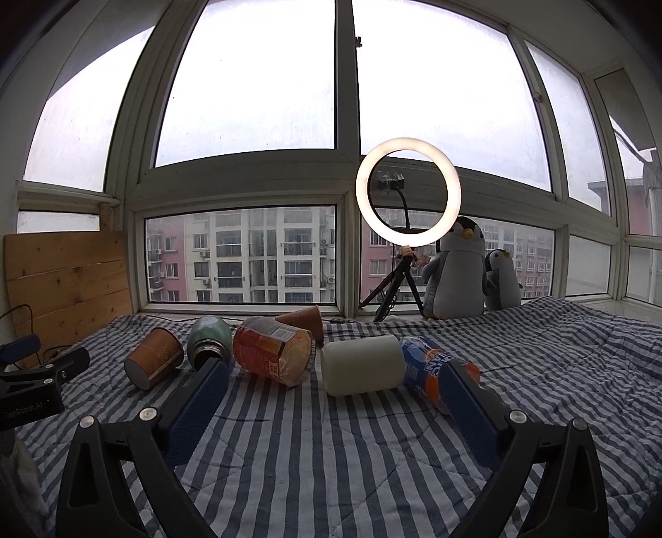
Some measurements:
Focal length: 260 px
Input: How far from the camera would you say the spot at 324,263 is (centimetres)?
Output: 74.0 cm.
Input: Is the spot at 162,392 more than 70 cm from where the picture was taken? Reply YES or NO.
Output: NO.
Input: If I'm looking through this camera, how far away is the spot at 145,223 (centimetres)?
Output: 67.1 cm.
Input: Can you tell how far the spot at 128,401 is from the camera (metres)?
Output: 0.233 m.
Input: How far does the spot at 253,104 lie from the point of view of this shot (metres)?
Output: 0.608 m.
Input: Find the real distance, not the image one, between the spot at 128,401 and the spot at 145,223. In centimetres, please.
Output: 67.1 cm.
